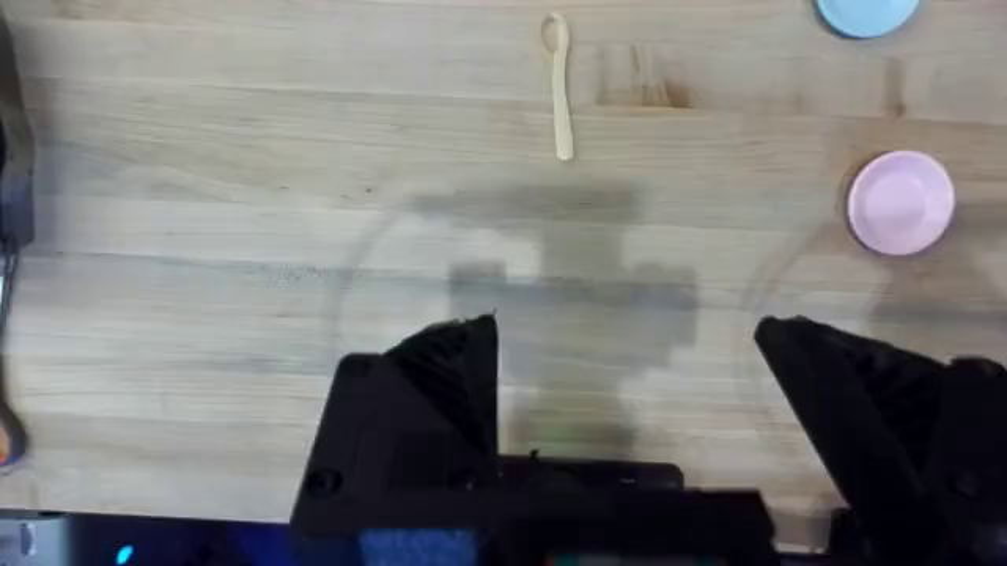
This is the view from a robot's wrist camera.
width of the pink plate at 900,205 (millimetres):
81
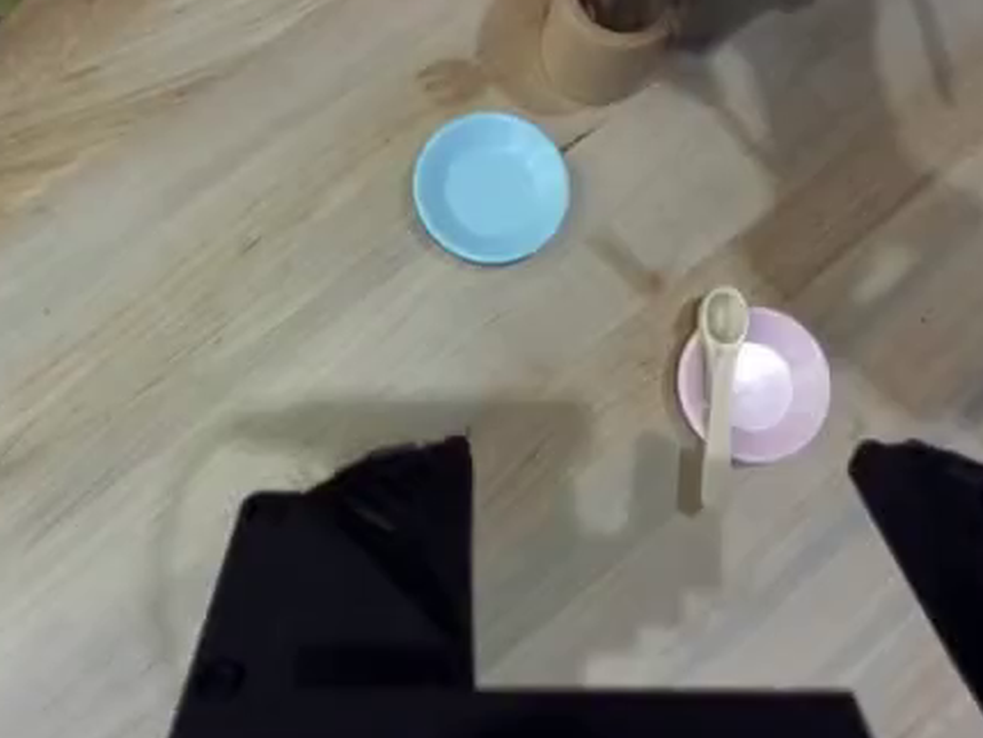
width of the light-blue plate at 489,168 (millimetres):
78
